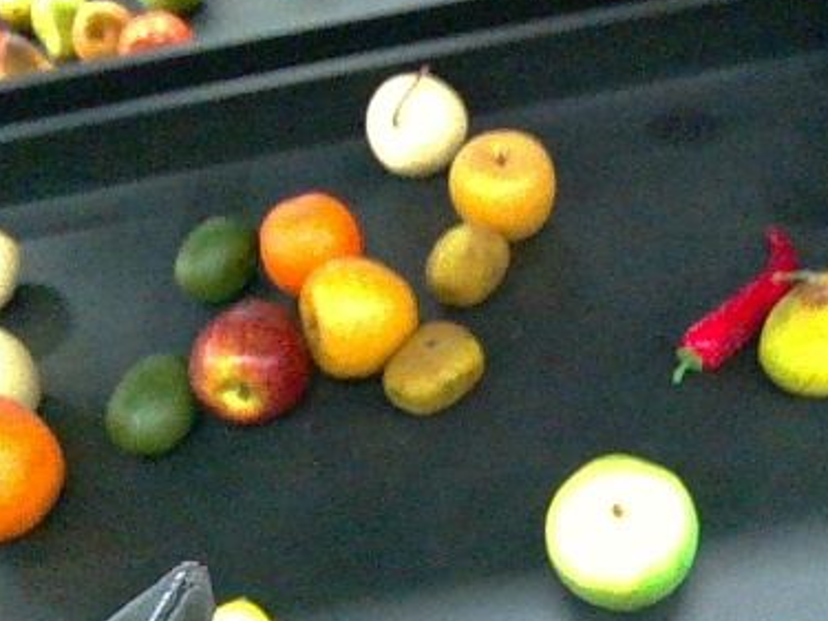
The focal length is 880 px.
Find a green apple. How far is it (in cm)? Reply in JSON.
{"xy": [619, 522], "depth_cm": 46.4}
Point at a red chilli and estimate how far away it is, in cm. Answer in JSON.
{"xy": [738, 319], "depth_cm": 59.6}
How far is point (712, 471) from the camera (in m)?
0.548
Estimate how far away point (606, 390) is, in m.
0.603
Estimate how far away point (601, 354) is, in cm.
62.5
